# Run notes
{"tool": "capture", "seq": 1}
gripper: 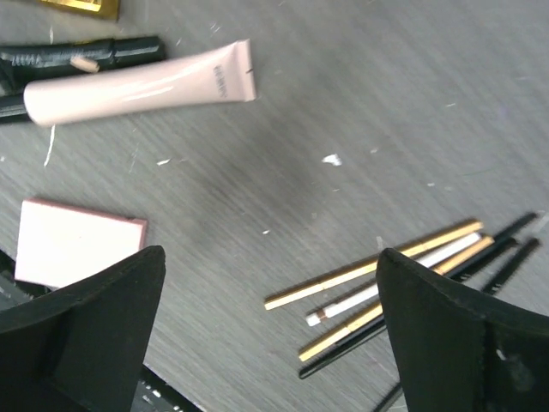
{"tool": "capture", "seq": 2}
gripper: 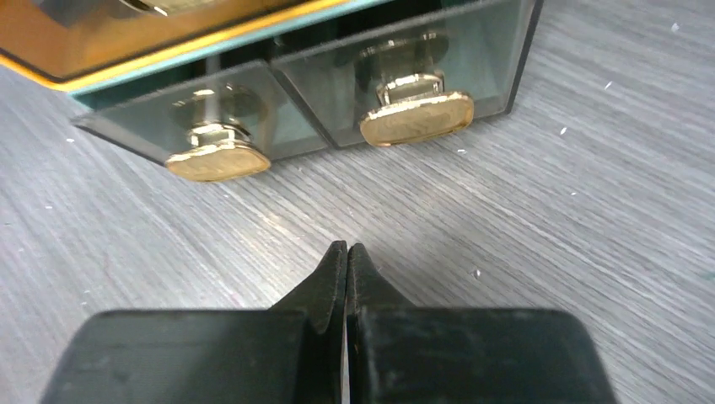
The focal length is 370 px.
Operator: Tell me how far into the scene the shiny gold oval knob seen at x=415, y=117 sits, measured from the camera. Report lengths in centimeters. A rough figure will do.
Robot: approximately 12 centimetres
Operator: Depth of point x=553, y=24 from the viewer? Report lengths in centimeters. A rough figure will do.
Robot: approximately 17 centimetres
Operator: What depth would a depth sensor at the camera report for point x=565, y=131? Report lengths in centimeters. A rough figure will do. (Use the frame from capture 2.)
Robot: approximately 15 centimetres
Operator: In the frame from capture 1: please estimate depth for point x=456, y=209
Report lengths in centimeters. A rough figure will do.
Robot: approximately 25 centimetres
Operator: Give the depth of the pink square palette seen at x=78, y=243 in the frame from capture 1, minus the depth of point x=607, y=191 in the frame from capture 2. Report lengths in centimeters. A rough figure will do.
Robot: 9 centimetres
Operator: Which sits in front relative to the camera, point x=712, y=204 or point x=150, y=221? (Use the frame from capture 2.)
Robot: point x=712, y=204
